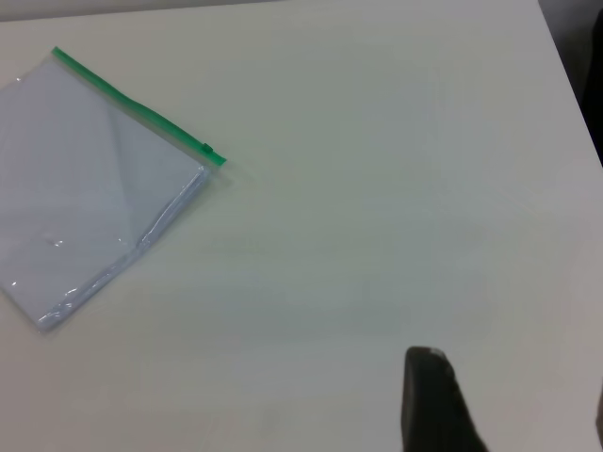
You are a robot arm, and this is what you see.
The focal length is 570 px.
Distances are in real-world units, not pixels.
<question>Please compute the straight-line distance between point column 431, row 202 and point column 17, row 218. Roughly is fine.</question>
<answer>42 centimetres</answer>
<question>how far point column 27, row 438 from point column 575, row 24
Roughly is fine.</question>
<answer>93 centimetres</answer>
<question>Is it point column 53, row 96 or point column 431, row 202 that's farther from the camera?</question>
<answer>point column 53, row 96</answer>
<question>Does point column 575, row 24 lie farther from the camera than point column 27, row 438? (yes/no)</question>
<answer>yes</answer>
